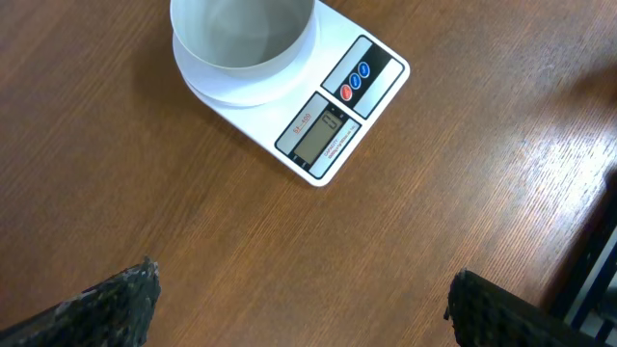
To be level with the scale seen at (305, 110), the gripper must still advance 23 centimeters.
Along the tool axis, the blue MODE button seen at (362, 67) sits beyond the tool tip by 25 centimeters.
From the hand's current position, the blue MODE button seen at (362, 67) is to the right.
